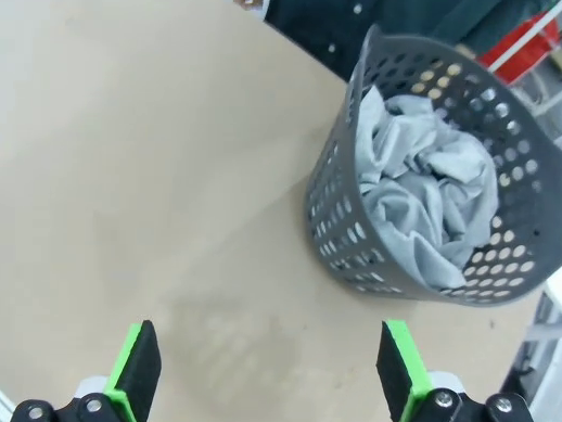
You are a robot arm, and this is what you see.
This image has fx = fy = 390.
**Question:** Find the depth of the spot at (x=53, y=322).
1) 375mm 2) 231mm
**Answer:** 1

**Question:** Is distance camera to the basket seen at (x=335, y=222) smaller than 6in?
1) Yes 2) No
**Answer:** 2

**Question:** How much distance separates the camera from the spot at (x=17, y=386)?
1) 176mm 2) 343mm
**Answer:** 2

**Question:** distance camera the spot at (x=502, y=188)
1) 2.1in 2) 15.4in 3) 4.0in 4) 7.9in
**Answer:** 2

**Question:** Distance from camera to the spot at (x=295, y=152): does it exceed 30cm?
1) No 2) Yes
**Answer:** 2

